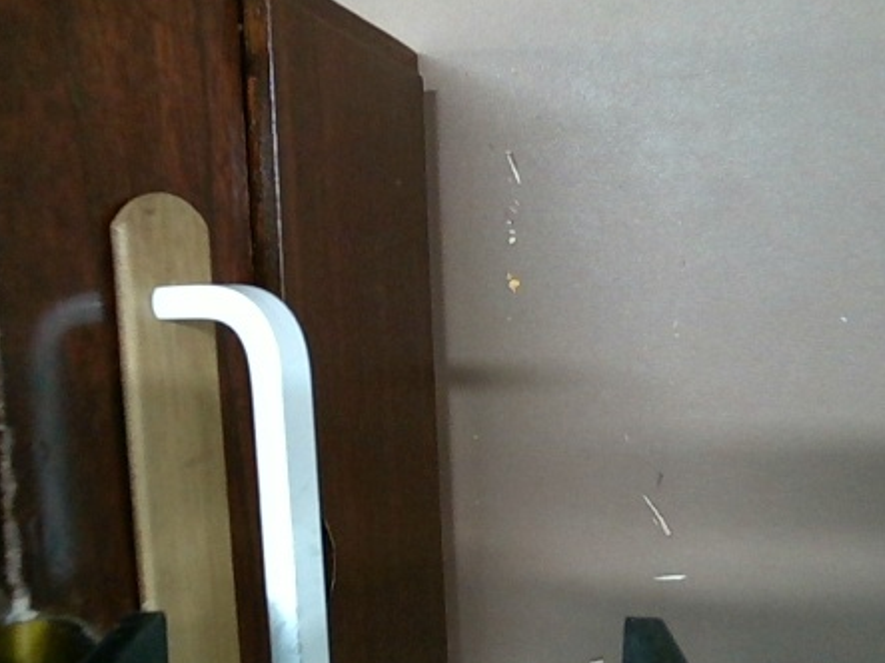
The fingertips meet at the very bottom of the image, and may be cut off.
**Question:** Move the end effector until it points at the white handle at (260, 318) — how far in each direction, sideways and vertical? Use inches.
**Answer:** 1.1in to the left / 2.6in up

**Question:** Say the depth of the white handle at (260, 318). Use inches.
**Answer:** 6.3in

